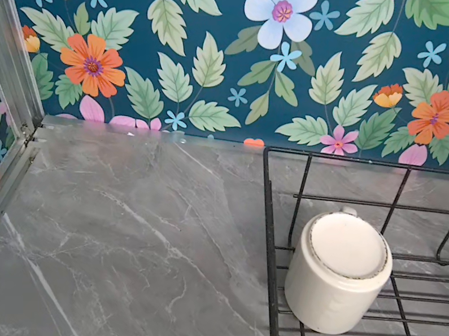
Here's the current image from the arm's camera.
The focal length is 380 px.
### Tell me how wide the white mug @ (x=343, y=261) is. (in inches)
3.0 inches

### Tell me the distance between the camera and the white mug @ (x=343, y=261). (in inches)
12.9 inches

